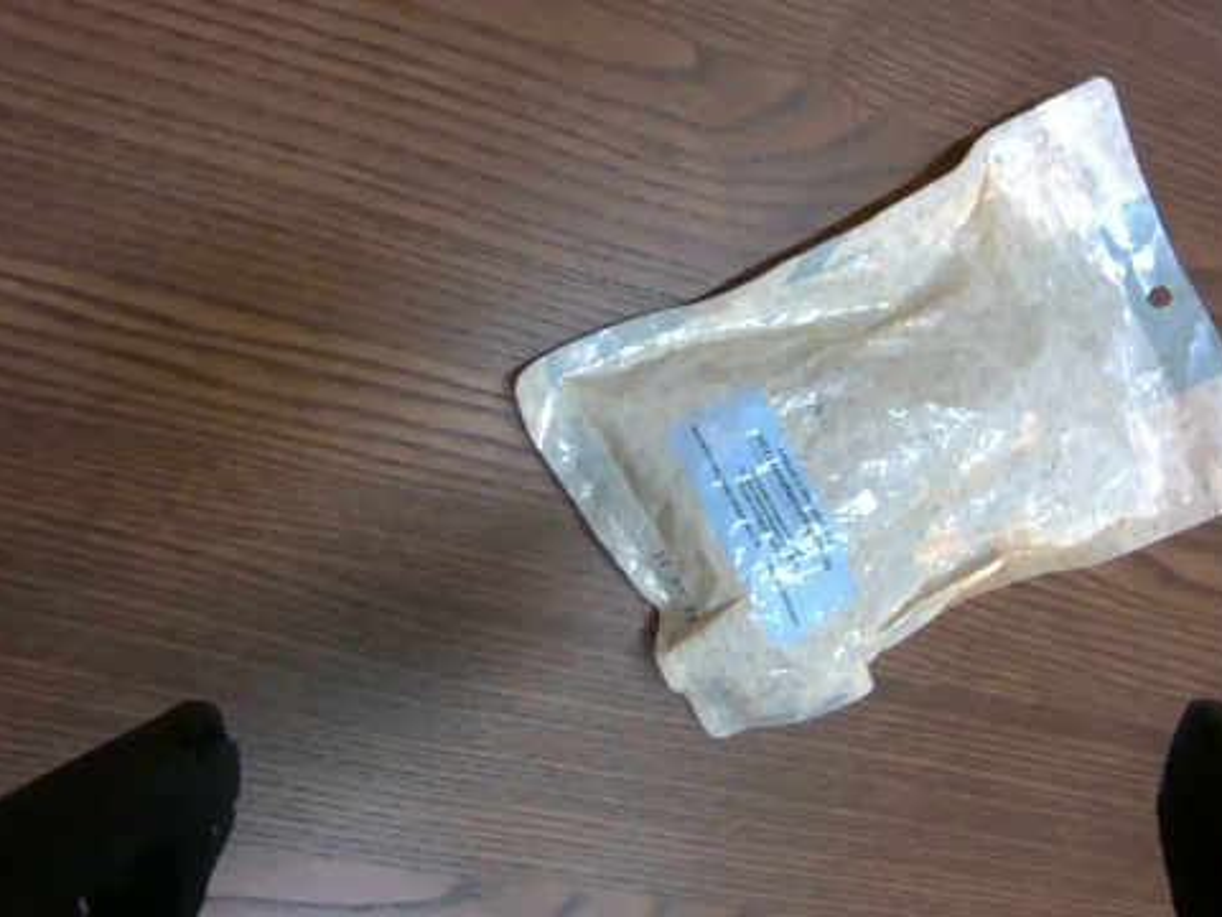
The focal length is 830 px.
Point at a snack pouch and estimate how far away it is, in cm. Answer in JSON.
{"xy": [884, 434], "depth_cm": 26.1}
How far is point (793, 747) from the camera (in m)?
0.294
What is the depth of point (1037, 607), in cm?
31.3
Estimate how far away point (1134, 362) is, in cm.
28.4
